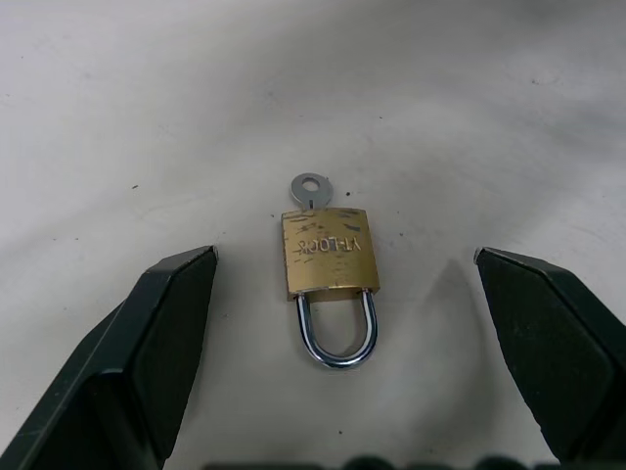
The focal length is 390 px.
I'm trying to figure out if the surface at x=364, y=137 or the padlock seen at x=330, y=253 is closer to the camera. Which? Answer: The padlock seen at x=330, y=253
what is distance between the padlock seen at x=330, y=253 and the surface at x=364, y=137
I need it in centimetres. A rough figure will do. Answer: About 5 centimetres
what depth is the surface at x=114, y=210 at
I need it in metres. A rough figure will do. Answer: About 0.11 metres
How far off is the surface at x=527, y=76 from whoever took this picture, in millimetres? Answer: About 162 millimetres
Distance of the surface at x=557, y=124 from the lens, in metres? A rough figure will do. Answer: About 0.15 metres
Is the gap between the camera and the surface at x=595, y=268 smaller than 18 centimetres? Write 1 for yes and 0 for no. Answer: 1
